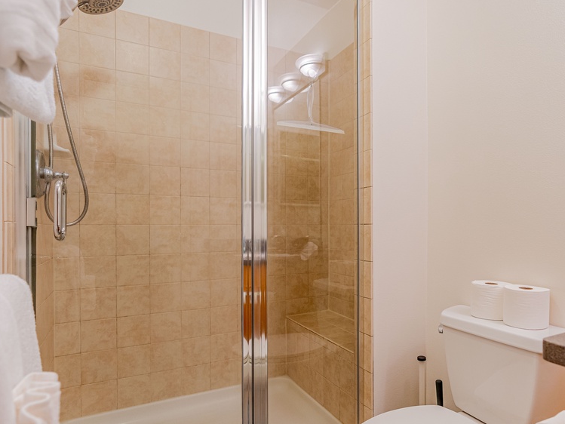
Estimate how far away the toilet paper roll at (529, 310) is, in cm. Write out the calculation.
Opposite edges: (502, 307), (550, 307)
Physical size ≈ 14.7 cm
Size in the image = 550 - 502 = 48 px
Focal length ≈ 380 px
Depth = focal length * physical size / size in the image = 380 * 14.7 / 48 = 116.4 cm
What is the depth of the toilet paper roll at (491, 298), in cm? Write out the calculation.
Opposite edges: (489, 280), (489, 320)
Physical size ≈ 13.8 cm
Size in the image = 320 - 280 = 40 px
Depth = focal length * physical size / size in the image = 380 * 13.8 / 40 = 131.1 cm
